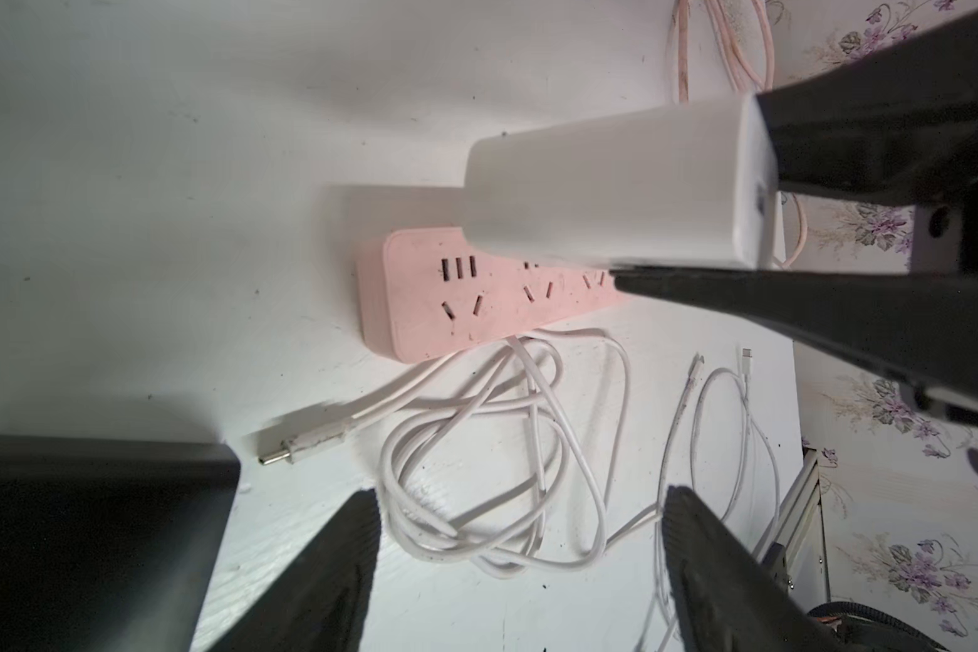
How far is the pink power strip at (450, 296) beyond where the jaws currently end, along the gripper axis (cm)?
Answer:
7.4 cm along the approach axis.
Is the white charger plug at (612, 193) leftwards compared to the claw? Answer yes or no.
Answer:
No.
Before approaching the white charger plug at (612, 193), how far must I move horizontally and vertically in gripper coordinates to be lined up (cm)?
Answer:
Go 1.6 cm right and 6.6 cm up.
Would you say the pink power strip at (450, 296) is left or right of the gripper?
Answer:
It's left for the pink power strip at (450, 296).
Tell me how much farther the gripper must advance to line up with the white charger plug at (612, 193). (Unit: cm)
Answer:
1.0 cm forward.
